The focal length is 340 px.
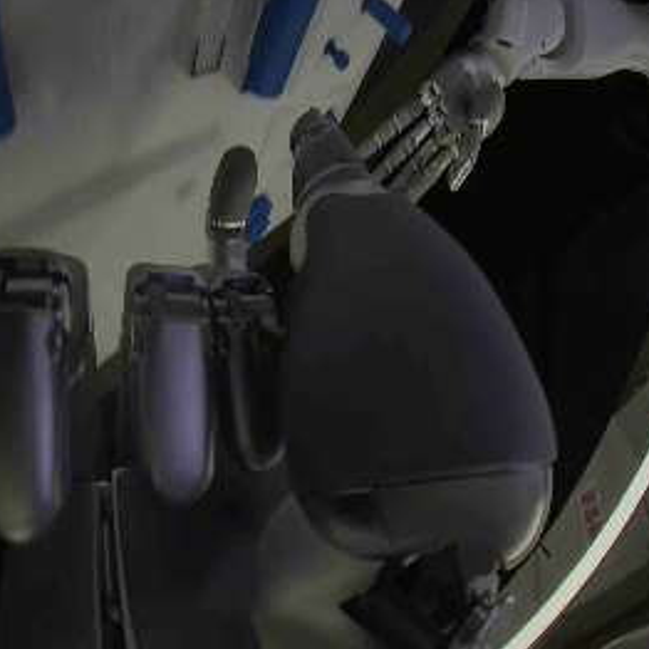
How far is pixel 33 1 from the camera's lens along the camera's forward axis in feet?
0.18

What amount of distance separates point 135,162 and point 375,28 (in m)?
0.24

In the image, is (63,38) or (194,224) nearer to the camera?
(63,38)

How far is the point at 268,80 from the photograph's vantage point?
0.16 meters

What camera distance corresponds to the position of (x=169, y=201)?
203mm

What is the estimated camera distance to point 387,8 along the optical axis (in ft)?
0.66

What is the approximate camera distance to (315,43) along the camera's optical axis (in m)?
0.20

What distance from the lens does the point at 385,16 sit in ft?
0.66

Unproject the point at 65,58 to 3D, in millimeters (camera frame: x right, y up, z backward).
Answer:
(-94, 74, -80)

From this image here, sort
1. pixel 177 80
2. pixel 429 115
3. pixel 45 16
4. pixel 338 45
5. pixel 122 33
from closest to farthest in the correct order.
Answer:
pixel 45 16 < pixel 122 33 < pixel 177 80 < pixel 338 45 < pixel 429 115

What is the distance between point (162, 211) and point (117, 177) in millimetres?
55

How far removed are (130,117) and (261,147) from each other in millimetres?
143

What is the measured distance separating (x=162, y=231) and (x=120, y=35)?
0.14 metres

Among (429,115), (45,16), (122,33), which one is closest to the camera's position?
(45,16)

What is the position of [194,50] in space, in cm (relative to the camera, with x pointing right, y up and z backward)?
(-6.2, 10.4, -12.9)

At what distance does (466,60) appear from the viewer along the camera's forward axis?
0.32 meters

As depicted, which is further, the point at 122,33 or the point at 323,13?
the point at 323,13

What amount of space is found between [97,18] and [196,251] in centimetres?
22.2

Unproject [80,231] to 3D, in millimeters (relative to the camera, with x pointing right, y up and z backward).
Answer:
(-133, 35, -148)

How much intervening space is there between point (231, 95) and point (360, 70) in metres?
0.19

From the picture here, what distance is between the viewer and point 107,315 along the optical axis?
0.24 metres

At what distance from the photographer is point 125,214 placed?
6.74 inches

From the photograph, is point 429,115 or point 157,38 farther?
point 429,115
